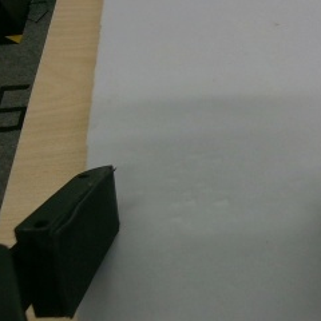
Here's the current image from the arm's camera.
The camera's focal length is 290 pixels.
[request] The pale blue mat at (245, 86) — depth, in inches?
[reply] 5.1 in.
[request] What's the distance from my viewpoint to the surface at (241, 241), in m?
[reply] 0.097 m.
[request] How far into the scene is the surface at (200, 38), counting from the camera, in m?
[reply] 0.150 m.
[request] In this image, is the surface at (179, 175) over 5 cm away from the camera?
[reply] Yes.
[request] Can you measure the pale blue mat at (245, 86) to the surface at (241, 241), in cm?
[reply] 7.1 cm.
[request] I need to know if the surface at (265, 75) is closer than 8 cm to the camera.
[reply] No.
